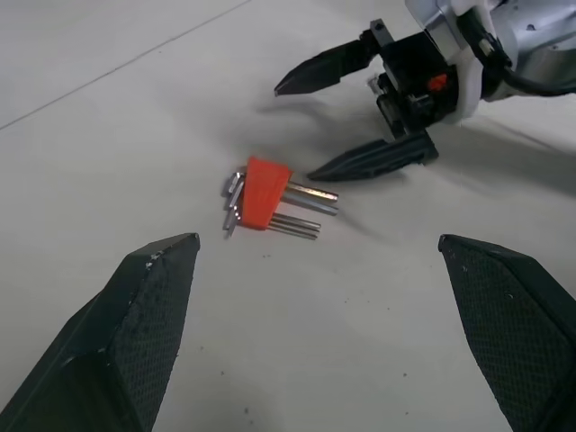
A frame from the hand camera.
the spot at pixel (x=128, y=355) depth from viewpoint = 2.4 in
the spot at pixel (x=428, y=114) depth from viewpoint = 8.2 in
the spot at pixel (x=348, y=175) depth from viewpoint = 9.0 in
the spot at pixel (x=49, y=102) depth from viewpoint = 9.4 in
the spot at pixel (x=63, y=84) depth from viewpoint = 9.9 in
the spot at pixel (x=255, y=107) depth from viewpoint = 10.6 in
